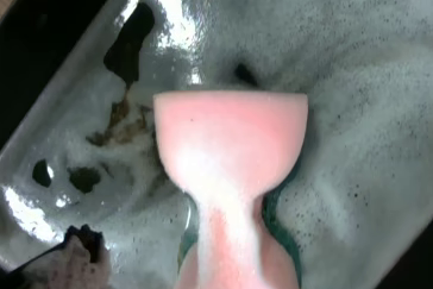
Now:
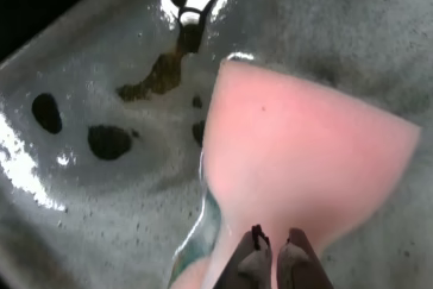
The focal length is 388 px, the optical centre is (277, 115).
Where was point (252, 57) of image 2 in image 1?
[183, 76]
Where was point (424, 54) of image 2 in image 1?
[316, 37]
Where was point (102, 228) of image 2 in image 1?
[113, 246]
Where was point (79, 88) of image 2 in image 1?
[62, 143]
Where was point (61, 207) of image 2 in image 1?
hidden
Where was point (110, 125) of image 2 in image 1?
[94, 164]
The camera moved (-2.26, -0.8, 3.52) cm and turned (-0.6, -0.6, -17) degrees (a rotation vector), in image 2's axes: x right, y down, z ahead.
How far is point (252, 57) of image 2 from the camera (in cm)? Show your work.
Same point in image 1: (183, 76)
Lens distortion: small
Without the rotation = (183, 76) rotated by (0.6, 0.6, 17) degrees = (203, 47)
Disparity in x = 203 - 252 = -49 px
Pixels from centre = 203 - 277 = -74 px
Depth = (focal length × move right - pixels from centre × move ahead) / disparity = (388 × (-2.26) - (-74) × 3.52) / (-49) = (-876.88 - (-260.48)) / (-49) = -616.4 / (-49) = 12.6 cm
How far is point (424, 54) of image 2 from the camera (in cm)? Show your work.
Same point in image 1: (316, 37)
Lens distortion: small
Without the rotation = (316, 37) rotated by (0.6, 0.6, 17) degrees = (342, 48)
Disparity in x = 342 - 424 = -82 px
Pixels from centre = 342 - 277 = 65 px
Depth = (focal length × move right - pixels from centre × move ahead) / disparity = (388 × (-2.26) - 65 × 3.52) / (-82) = (-876.88 - 228.8) / (-82) = -1105.68 / (-82) = 13.5 cm
